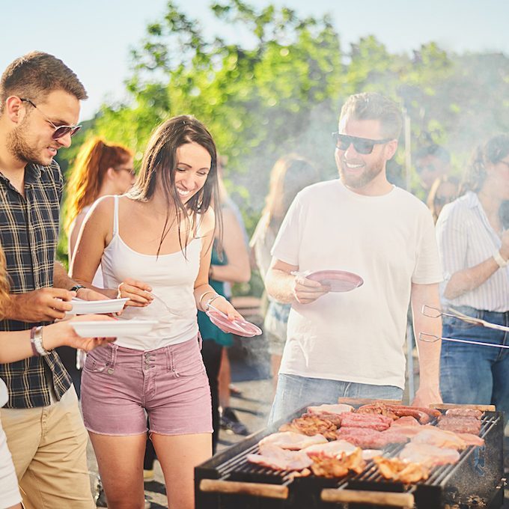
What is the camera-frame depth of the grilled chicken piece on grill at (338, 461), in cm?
221.5
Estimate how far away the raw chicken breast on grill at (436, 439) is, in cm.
251.8
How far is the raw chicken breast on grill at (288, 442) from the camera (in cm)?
248.4
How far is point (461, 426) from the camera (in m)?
2.732
